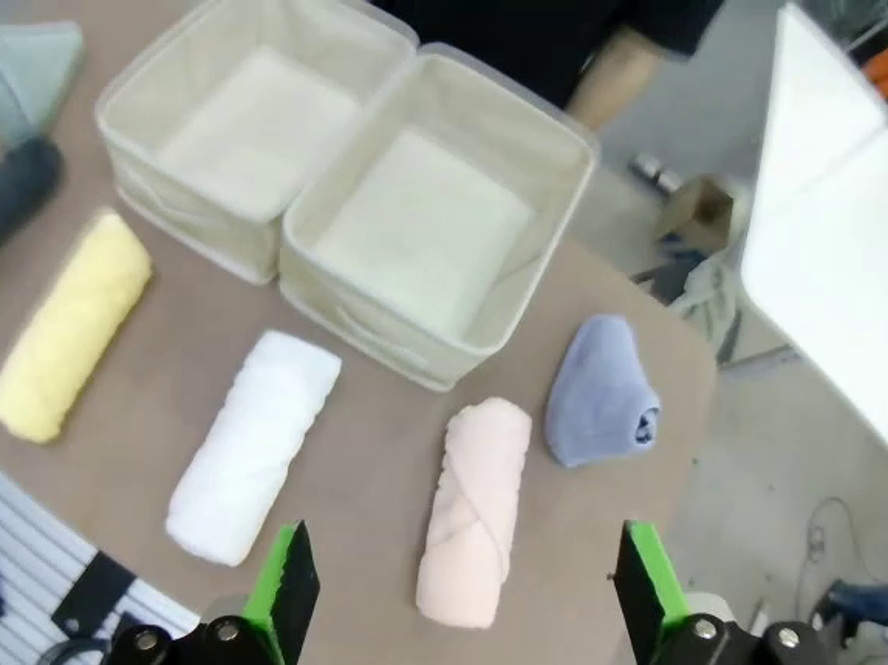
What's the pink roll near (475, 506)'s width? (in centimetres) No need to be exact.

Around 8 centimetres, I'd say.

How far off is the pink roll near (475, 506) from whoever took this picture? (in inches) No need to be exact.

21 inches or so.

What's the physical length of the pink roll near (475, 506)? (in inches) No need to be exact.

That's around 9 inches.

